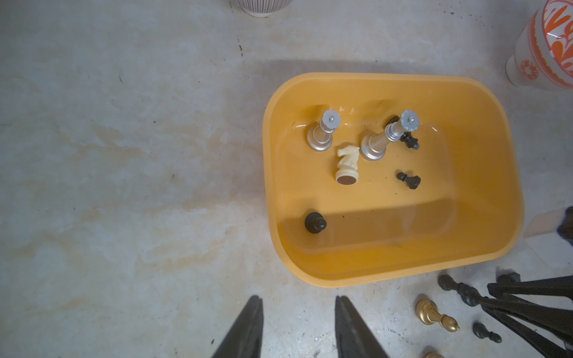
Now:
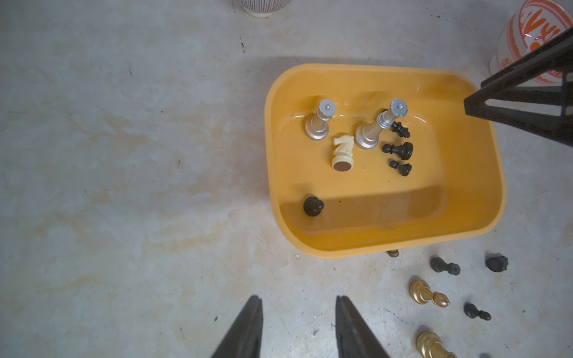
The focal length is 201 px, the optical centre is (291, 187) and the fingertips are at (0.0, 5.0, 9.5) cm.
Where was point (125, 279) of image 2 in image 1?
[117, 301]
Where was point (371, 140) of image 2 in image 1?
[378, 151]
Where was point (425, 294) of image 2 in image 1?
[432, 315]
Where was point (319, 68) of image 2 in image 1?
[323, 77]
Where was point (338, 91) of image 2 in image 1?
[343, 99]
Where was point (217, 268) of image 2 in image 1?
[213, 288]
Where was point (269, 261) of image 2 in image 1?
[269, 280]
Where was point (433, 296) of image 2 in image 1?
[441, 318]
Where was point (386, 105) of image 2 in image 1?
[394, 112]
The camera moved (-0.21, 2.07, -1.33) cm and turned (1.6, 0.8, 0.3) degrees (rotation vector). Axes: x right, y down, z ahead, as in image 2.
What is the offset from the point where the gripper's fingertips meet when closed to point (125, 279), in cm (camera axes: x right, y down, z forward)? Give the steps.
Same point in image 1: (117, 301)
Lens distortion: small
Without the rotation = (117, 301) rotated by (-1.6, -0.8, -0.3) degrees = (110, 311)
Disparity in y = 311 − 279 = 32 px
Pixels from centre = 311 − 187 = 124 px
Depth = (focal length × move down − pixels from centre × move ahead) ÷ disparity = (201 × 2.07 − 124 × (-1.33)) ÷ 32 = (416.07 − (-164.92)) ÷ 32 = 580.99 ÷ 32 = 18.2 cm
Right of the camera ≈ -15.2 cm
Down from the camera ≈ 7.8 cm
Offset = (right, down, depth) − fingertips = (-15.2, 7.8, 18.2) − (0.0, 5.0, 9.5) = (-15.2, 2.8, 8.7) cm
Between the fingers? no
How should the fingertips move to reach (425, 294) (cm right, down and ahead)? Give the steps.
Same point in image 1: (432, 315)
Lens distortion: small
Without the rotation = (432, 315) rotated by (-1.6, -0.8, -0.3) degrees = (431, 321)
Disparity in y = 321 − 294 = 27 px
Pixels from centre = 321 − 187 = 134 px
Depth = (focal length × move down − pixels from centre × move ahead) ÷ disparity = (201 × 2.07 − 134 × (-1.33)) ÷ 27 = (416.07 − (-178.22)) ÷ 27 = 594.29 ÷ 27 = 22.0 cm
Right of the camera ≈ 14.6 cm
Down from the camera ≈ 11.0 cm
Offset = (right, down, depth) − fingertips = (14.6, 11.0, 22.0) − (0.0, 5.0, 9.5) = (14.6, 6.0, 12.5) cm
Between the fingers? no
